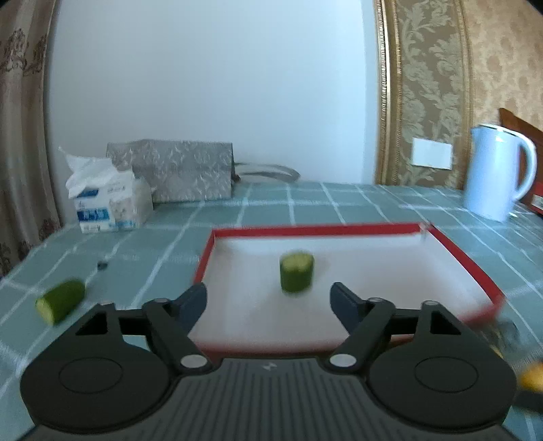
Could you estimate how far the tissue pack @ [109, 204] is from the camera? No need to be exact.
0.37 meters
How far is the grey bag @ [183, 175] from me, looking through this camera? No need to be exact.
0.50 meters
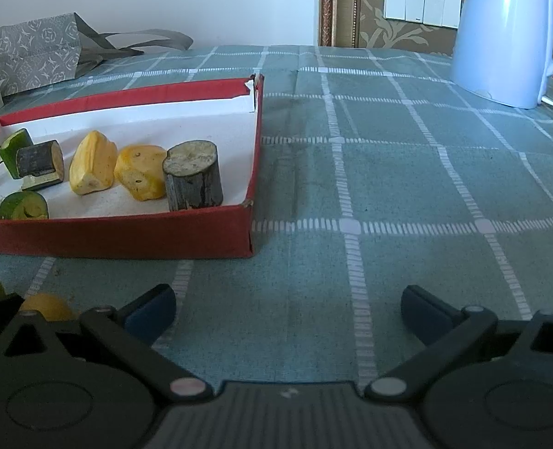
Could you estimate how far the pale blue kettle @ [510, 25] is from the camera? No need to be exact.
0.32 meters
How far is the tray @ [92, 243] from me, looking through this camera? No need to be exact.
0.17 meters
